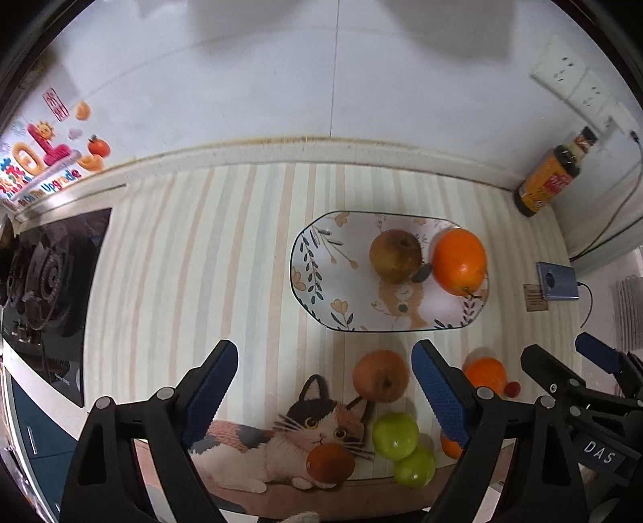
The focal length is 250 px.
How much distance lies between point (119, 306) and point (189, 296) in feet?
0.481

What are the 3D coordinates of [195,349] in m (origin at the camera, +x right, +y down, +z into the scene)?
(-0.173, 0.103, 0.288)

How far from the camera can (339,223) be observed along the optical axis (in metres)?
0.329

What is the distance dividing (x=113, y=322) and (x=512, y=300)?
660 mm

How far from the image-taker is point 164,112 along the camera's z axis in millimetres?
258

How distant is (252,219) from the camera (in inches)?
13.77

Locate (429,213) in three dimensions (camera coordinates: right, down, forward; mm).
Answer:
(170, -96, 362)

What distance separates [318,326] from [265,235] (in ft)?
0.482

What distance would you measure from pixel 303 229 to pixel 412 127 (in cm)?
23.2

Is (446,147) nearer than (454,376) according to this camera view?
No

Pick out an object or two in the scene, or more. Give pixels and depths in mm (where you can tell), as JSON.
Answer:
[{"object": "apple", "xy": [381, 376], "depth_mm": 230}, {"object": "gas stove", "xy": [52, 290]}]

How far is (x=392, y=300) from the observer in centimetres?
30.9

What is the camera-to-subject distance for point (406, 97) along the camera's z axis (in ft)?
0.852

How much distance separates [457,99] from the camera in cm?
24.4

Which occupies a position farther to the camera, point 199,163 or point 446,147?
point 199,163

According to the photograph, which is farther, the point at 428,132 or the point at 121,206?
the point at 121,206

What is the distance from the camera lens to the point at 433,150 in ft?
1.157

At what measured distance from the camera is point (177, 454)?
0.127 ft
